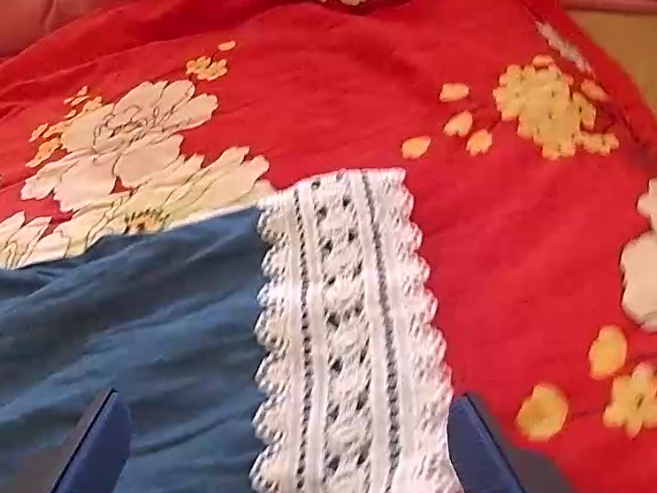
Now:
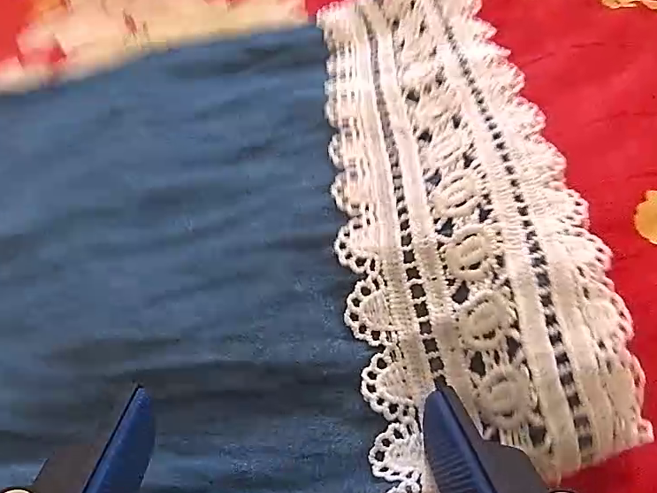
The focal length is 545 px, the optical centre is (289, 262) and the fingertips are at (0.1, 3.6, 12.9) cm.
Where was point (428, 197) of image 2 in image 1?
[324, 433]
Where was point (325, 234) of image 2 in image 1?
[246, 461]
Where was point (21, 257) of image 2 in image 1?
[17, 444]
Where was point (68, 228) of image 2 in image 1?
[52, 423]
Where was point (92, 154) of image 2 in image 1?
[72, 349]
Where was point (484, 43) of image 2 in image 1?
[407, 259]
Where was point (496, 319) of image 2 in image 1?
out of view
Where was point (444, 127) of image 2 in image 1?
[352, 361]
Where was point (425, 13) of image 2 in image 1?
[357, 217]
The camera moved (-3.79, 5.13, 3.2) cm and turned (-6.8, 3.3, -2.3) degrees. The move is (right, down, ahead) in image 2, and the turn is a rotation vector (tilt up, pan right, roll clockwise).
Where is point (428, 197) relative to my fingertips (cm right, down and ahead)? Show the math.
In image 1: (324, 433)
Lens distortion: small
With the camera's turn undone = (324, 433) rotated by (6.8, -3.3, 2.3) degrees = (287, 365)
Shift in y = 365 - 197 = 168 px
Pixels from centre = 365 - 262 = 103 px
Depth = (focal length * move down - pixels from centre * move ahead) / shift = (545 * 5.13 - 103 * 3.2) / 168 = (2795.85 - 329.6) / 168 = 2466.25 / 168 = 14.7 cm
Right of the camera: about 3.9 cm
Down from the camera: about -1.8 cm
From the fingertips = (right, down, depth) - fingertips = (3.9, -1.8, 14.7) - (0.1, 3.6, 12.9) = (3.8, -5.4, 1.8) cm
Between the fingers? no
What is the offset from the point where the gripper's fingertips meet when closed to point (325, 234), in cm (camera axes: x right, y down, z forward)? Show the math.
In image 1: (246, 461)
Lens distortion: too large to triangulate
Depth: about 15.2 cm
Right of the camera = (x - centre x) * depth / focal length = (325 - 289) * 15.2 / 545 = 1.0 cm
Down from the camera = (y - centre y) * depth / focal length = (234 - 262) * 15.2 / 545 = -0.8 cm
From the fingertips = (right, down, depth) - fingertips = (1.0, -0.8, 15.2) - (0.1, 3.6, 12.9) = (0.9, -4.4, 2.3) cm
Between the fingers? no
